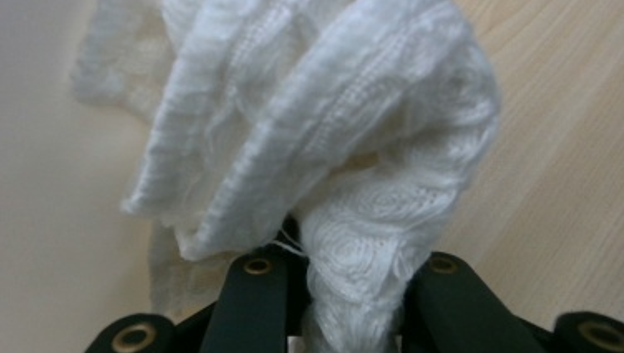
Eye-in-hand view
Of the spot at pixel column 497, row 231 and the spot at pixel column 518, row 105, the one in front from the camera's view is the spot at pixel column 497, row 231.
The spot at pixel column 422, row 201 sits 67 mm from the camera.
In the comparison between the cloth near column 321, row 108 and the spot at pixel column 588, row 239, the closer to the camera is the cloth near column 321, row 108.
